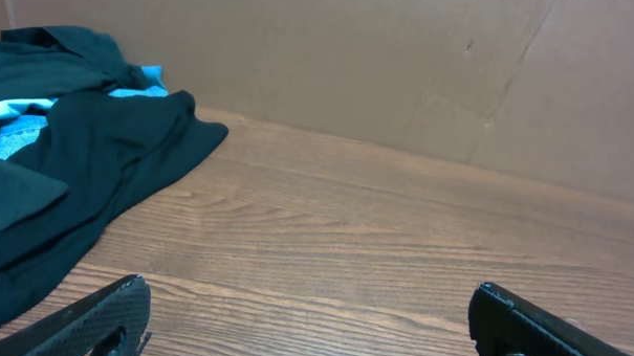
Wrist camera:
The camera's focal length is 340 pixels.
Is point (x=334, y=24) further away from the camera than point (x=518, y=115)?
Nope
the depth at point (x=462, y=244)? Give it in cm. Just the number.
44
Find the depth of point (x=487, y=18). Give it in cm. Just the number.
54
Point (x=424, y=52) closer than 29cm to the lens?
Nope
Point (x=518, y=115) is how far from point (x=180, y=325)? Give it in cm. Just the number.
64
